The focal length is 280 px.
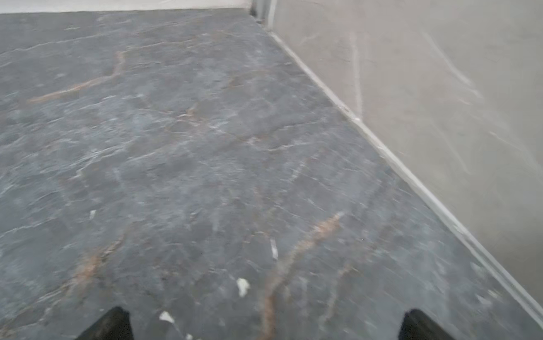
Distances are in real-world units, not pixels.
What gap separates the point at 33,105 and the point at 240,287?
228 millimetres

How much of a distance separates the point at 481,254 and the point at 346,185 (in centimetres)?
13.1

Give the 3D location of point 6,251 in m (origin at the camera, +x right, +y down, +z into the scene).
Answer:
(-0.158, 0.045, 0.167)

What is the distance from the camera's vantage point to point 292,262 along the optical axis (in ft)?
0.65

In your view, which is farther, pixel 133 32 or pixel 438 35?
pixel 133 32

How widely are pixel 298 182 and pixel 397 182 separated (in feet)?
0.34

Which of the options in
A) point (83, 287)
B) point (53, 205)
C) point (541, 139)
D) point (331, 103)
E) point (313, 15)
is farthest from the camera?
point (313, 15)

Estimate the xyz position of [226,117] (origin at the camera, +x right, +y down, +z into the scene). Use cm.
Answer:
(-4.5, -4.9, 27.6)

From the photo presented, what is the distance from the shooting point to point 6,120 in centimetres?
22.2

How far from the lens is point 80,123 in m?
0.23

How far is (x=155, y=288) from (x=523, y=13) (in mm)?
338

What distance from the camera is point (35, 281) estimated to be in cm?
16.1

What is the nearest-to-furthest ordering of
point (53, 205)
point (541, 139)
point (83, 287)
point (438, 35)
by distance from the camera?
1. point (83, 287)
2. point (53, 205)
3. point (541, 139)
4. point (438, 35)

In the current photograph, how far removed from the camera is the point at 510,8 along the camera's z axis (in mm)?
229

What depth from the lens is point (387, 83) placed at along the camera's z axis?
1.070 feet

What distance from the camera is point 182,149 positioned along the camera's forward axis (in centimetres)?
23.9

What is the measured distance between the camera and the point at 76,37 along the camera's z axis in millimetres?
311

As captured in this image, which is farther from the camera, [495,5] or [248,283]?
[495,5]

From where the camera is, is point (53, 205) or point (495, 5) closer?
point (53, 205)

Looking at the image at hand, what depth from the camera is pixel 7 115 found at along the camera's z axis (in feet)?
0.74

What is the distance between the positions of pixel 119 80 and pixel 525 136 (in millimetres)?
382

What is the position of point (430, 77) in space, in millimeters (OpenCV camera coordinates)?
(167, -91, 289)
